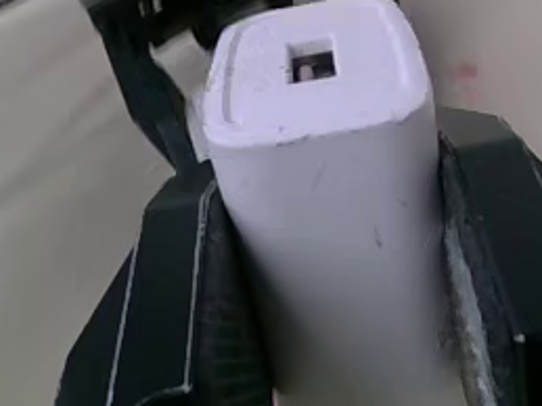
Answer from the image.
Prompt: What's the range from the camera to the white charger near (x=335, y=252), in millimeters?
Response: 79mm.

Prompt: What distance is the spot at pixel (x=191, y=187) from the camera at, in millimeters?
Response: 85mm.

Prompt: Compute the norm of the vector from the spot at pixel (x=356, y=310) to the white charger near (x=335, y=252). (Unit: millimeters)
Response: 7mm.

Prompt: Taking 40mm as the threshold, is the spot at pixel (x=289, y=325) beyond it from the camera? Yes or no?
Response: Yes.

